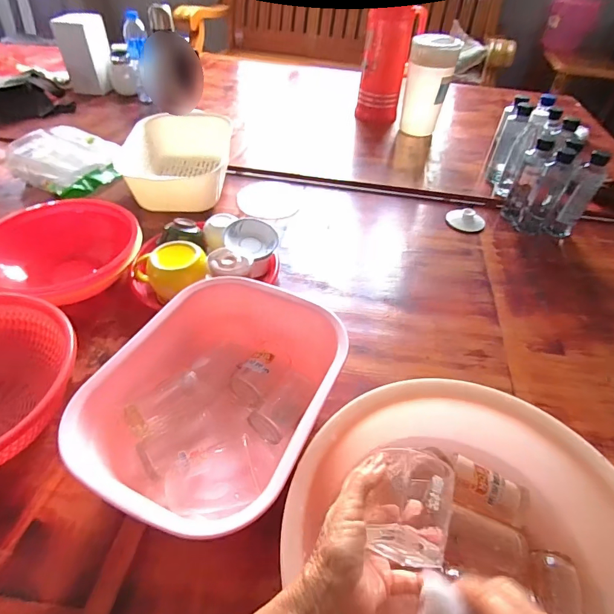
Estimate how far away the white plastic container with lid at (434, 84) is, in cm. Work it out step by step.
Endpoints: (440, 33), (406, 135)
Actual span ≈ 29.8 cm
Apparent span = sqrt((440 - 406)^2 + (135 - 33)^2) = 108 px
Focal length ≈ 400 px
Distance = focal length * actual span / apparent span = 400 * 29.8 / 108 = 110.4 cm
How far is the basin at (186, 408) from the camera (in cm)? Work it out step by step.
Endpoints: (259, 281), (139, 520)
Actual span ≈ 32.7 cm
Apparent span = sqrt((259 - 139)^2 + (520 - 281)^2) = 267 px
Distance = focal length * actual span / apparent span = 400 * 32.7 / 267 = 49.0 cm
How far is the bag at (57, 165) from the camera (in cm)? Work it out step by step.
Endpoints: (13, 141), (114, 180)
Actual span ≈ 25.4 cm
Apparent span = sqrt((114 - 13)^2 + (180 - 141)^2) = 108 px
Distance = focal length * actual span / apparent span = 400 * 25.4 / 108 = 94.1 cm
